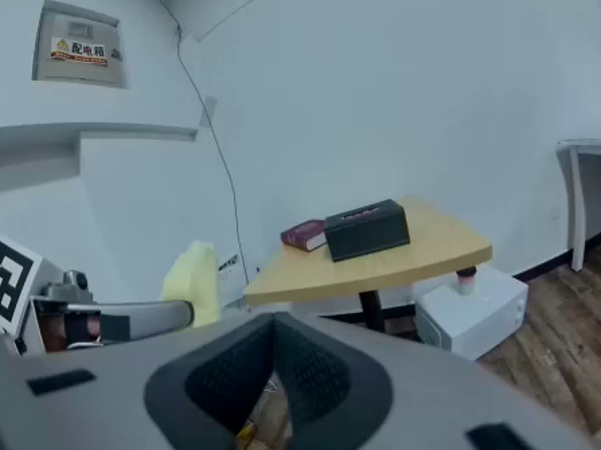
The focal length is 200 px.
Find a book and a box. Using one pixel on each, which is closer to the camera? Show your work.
Book: pixel (305, 235), depth ≈ 67.5 cm
Box: pixel (367, 230), depth ≈ 45.4 cm
Depths: 45.4 < 67.5
Answer: box
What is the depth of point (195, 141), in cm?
115.7
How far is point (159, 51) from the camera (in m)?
0.939
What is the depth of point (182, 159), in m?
1.046
